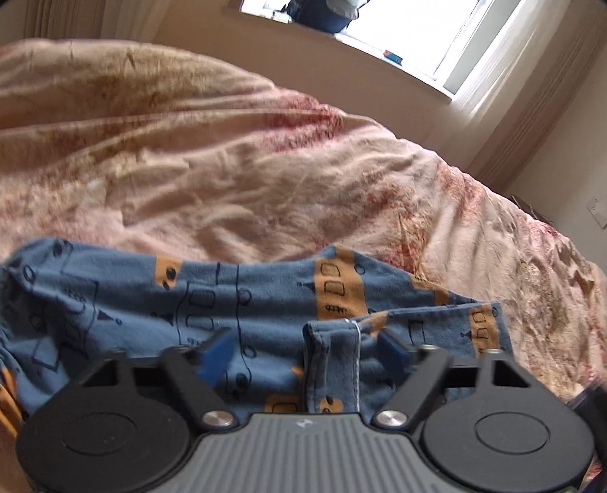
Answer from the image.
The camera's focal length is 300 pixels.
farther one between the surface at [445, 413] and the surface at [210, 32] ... the surface at [210, 32]
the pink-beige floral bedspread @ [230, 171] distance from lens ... 0.251 m
